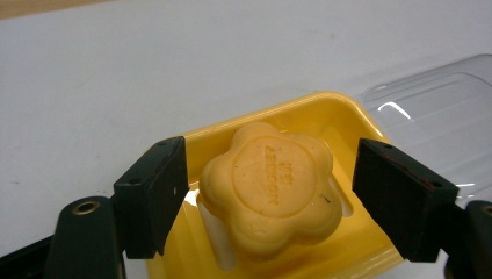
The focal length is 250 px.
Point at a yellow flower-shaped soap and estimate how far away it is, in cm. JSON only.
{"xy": [267, 191], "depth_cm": 10.4}
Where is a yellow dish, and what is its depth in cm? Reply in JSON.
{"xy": [357, 263], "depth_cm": 10.0}
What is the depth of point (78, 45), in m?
0.213
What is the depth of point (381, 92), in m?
0.196
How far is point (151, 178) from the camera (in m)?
0.069
